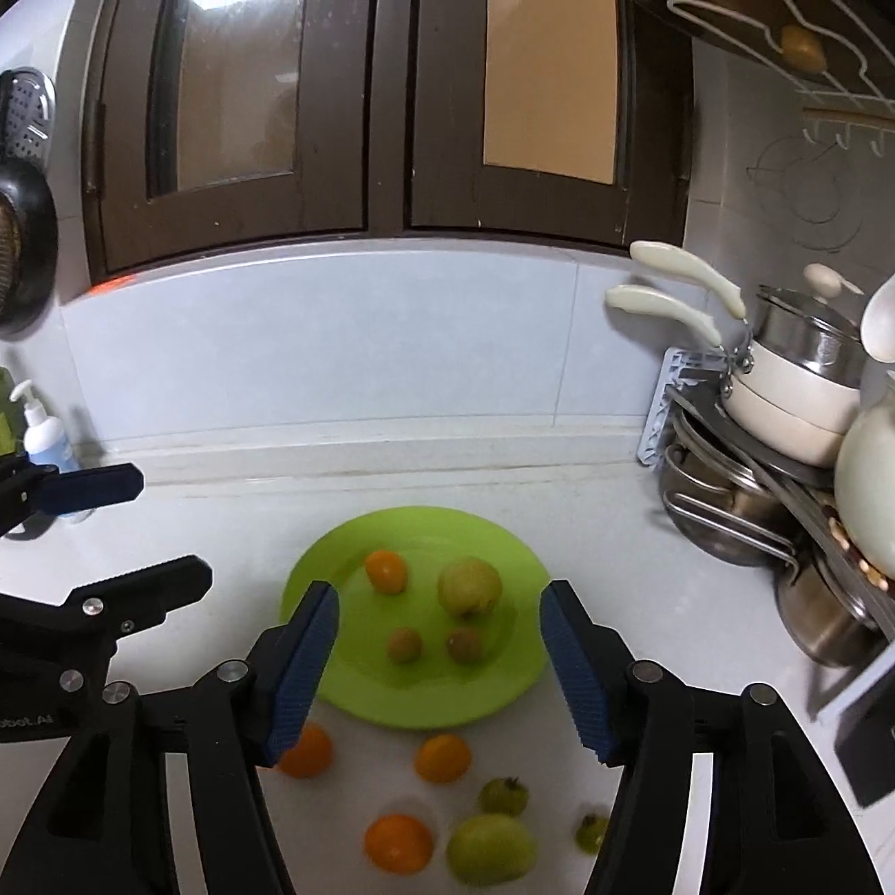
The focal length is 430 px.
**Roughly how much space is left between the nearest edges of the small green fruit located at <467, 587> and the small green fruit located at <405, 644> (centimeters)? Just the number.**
3.1

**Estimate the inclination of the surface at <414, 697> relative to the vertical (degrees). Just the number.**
72

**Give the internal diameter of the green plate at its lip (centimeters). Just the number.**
19.8

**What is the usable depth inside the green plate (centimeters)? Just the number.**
1.6

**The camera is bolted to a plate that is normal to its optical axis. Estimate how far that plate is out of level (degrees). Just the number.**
58

